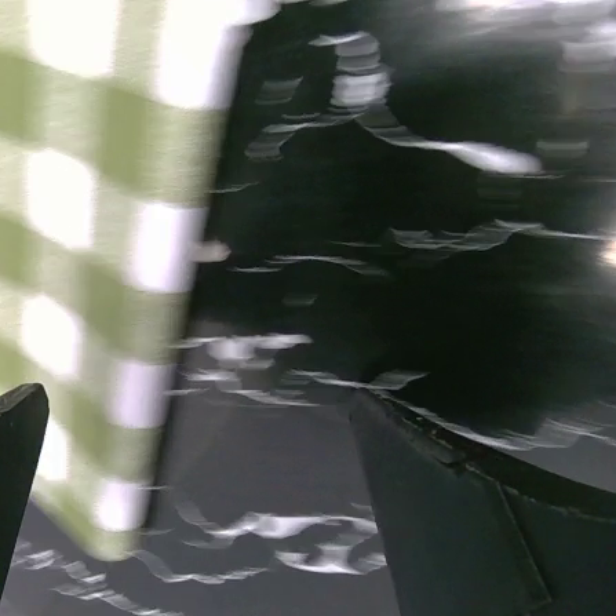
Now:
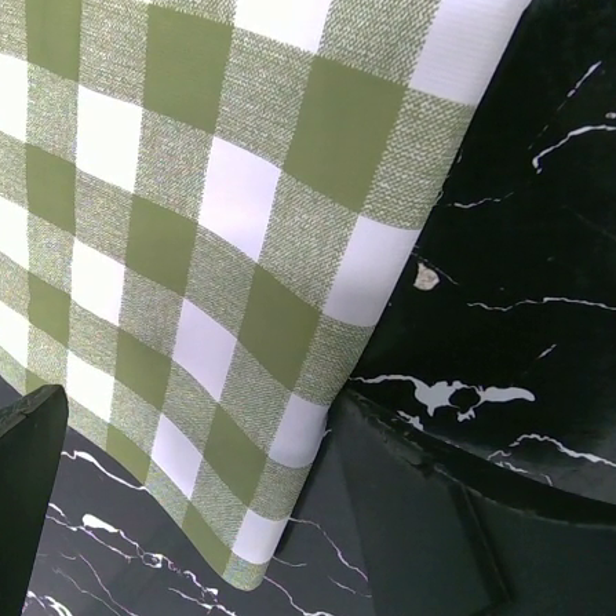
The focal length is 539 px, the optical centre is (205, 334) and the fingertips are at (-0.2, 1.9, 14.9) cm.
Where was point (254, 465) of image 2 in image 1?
[105, 434]
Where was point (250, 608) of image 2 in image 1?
[131, 586]
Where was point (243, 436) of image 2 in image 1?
[94, 409]
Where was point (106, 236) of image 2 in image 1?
out of view
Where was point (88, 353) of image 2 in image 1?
out of view
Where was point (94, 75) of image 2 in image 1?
out of view
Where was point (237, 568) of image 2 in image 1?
[104, 540]
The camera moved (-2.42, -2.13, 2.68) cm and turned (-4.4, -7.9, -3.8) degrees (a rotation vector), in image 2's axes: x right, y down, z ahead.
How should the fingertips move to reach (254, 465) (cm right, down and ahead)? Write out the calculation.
Same point in image 1: (105, 434)
Lens distortion: small
Without the rotation = (105, 434) rotated by (4.4, 7.9, 3.8) degrees = (176, 386)
Parallax in y = 386 - 465 = -79 px
Pixels from centre = 386 - 334 = 52 px
Depth = (focal length * move down - pixels from centre * move ahead) / parallax = (539 * (-2.13) - 52 * 2.68) / (-79) = (-1148.07 - 139.36) / (-79) = -1287.43 / (-79) = 16.3 cm
Right of the camera = (x - centre x) * depth / focal length = (254 - 205) * 16.3 / 539 = 1.5 cm
Down from the camera = (y - centre y) * depth / focal length = (465 - 334) * 16.3 / 539 = 4.0 cm
From the fingertips = (right, down, depth) - fingertips = (1.5, 4.0, 16.3) - (-0.2, 1.9, 14.9) = (1.7, 2.1, 1.4) cm
Between the fingers? no
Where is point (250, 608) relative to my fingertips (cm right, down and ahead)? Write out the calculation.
Same point in image 1: (131, 586)
Lens distortion: small
Without the rotation = (131, 586) rotated by (4.4, 7.9, 3.8) degrees = (192, 532)
Parallax in y = 532 - 608 = -76 px
Pixels from centre = 532 - 334 = 198 px
Depth = (focal length * move down - pixels from centre * move ahead) / parallax = (539 * (-2.13) - 198 * 2.68) / (-76) = (-1148.07 - 530.64) / (-76) = -1678.71 / (-76) = 22.1 cm
Right of the camera = (x - centre x) * depth / focal length = (250 - 205) * 22.1 / 539 = 1.8 cm
Down from the camera = (y - centre y) * depth / focal length = (608 - 334) * 22.1 / 539 = 11.2 cm
From the fingertips = (right, down, depth) - fingertips = (1.8, 11.2, 22.1) - (-0.2, 1.9, 14.9) = (2.0, 9.3, 7.2) cm
Between the fingers? no
